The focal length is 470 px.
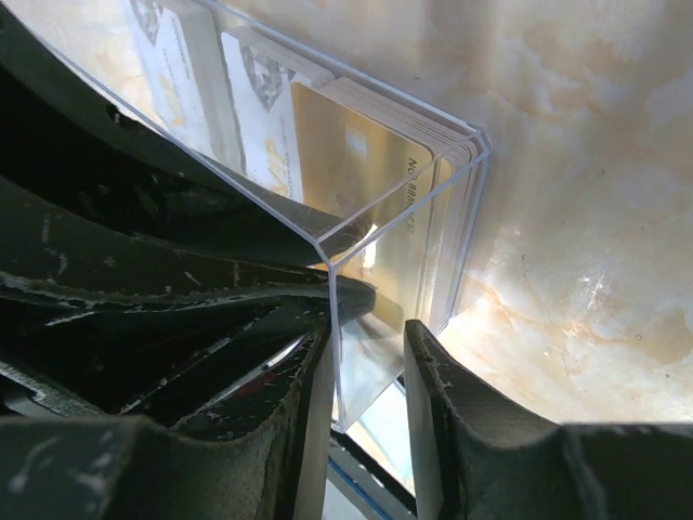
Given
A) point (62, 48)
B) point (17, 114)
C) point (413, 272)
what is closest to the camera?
point (17, 114)

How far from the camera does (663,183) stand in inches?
3.88

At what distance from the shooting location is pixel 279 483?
0.205 ft

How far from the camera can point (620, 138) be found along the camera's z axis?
101 mm

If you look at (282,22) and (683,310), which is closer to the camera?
(683,310)

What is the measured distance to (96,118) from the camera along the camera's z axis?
11.0 centimetres

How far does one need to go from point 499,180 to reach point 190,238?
9.1 centimetres

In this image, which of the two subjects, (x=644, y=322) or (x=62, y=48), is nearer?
(x=644, y=322)

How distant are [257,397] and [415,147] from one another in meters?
0.074

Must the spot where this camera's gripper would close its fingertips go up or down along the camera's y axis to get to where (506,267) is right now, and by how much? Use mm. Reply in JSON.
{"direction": "up", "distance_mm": 19}

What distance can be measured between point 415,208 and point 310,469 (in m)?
0.073

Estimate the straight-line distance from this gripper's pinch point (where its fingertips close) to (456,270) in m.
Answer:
0.039

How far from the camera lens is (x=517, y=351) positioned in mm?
168

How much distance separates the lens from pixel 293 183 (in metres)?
0.190

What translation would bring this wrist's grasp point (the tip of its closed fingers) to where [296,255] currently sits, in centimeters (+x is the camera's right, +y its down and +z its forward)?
(-2.4, -2.3, 0.6)

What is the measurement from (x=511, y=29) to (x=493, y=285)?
0.082 m

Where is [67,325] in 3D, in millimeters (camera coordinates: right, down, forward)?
(-59, 14, 104)

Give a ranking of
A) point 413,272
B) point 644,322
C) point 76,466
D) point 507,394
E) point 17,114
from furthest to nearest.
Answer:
point 507,394 → point 413,272 → point 644,322 → point 17,114 → point 76,466

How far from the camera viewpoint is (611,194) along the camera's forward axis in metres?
0.109

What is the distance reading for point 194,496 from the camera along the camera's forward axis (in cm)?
4.3

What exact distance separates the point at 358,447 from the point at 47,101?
361mm

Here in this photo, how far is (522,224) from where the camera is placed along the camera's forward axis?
5.29 inches

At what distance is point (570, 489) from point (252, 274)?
0.098 m

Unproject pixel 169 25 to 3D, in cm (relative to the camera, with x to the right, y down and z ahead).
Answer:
(-7.0, -9.4, 19.2)

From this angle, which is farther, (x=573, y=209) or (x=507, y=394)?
(x=507, y=394)

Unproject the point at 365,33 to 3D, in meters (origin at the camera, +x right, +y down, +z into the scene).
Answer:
(0.006, -0.068, 0.140)

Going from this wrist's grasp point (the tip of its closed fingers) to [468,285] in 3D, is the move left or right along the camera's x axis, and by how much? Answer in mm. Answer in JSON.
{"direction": "right", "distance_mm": 37}
